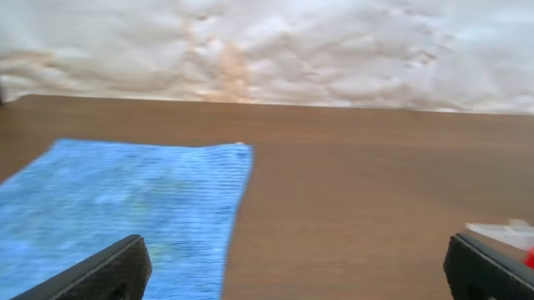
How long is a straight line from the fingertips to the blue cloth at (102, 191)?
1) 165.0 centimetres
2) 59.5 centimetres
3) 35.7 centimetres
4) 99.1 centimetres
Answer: 3)
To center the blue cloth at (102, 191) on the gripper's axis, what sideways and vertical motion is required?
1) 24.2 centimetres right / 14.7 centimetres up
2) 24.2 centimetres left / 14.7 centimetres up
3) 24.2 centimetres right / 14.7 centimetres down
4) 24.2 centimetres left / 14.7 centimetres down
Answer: 4)
